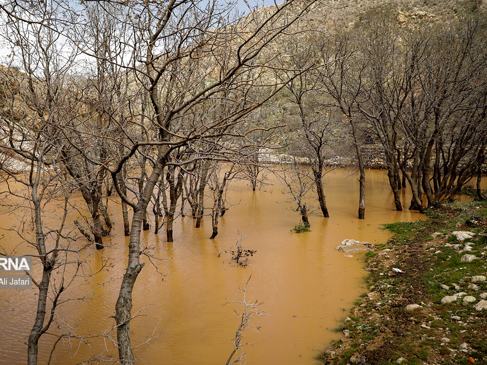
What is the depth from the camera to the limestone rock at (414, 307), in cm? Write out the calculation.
Edge pixels: (404, 308), (422, 306)
Actual size across the view ≈ 29.3 cm
Size in pixels = √((422 − 404)² + (308 − 306)²) = 18 px
Focal length ≈ 340 px
Depth = focal length × actual size ÷ size in pixels = 340 × 29.3 ÷ 18 = 553.4 cm
